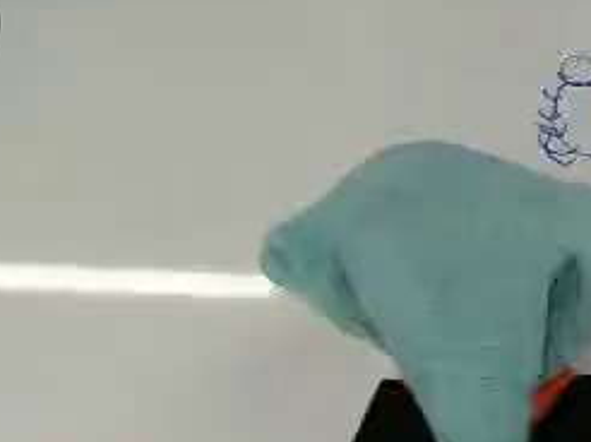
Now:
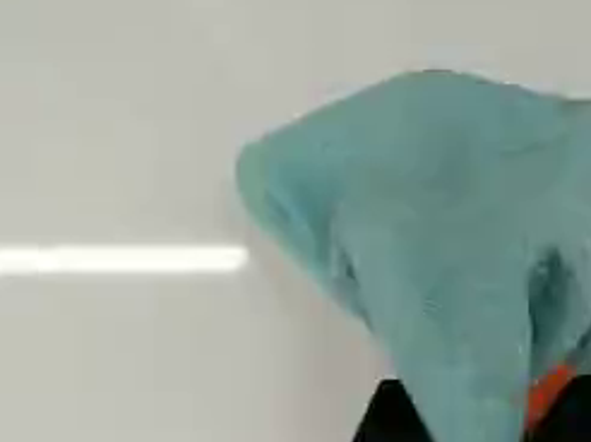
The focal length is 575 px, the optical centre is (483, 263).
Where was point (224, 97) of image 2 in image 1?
[391, 41]
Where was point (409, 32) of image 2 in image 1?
[506, 10]
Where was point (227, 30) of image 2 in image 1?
[391, 5]
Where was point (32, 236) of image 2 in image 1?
[274, 111]
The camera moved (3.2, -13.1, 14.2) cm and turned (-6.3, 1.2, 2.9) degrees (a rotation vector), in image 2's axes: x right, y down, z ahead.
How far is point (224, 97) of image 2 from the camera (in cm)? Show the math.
Match in image 1: (391, 41)
Lens distortion: small
Without the rotation = (391, 41) rotated by (6.3, -1.2, -2.9) degrees = (360, -31)
Disparity in x = 360 - 224 = 136 px
Pixels from centre = 360 - 483 = -123 px
Depth = (focal length * move right - pixels from centre * move ahead) / disparity = (575 * 3.2 - (-123) * 14.2) / 136 = (1840 - (-1746.6)) / 136 = 3586.6 / 136 = 26.4 cm
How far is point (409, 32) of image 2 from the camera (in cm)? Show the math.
Match in image 1: (506, 10)
Lens distortion: small
Without the rotation = (506, 10) rotated by (6.3, -1.2, -2.9) degrees = (480, -70)
Disparity in y = -70 - 32 = -102 px
Pixels from centre = -70 - 263 = -333 px
Depth = (focal length * move down - pixels from centre * move ahead) / disparity = (575 * (-13.1) - (-333) * 14.2) / (-102) = (-7532.5 - (-4728.6)) / (-102) = -2803.9 / (-102) = 27.5 cm
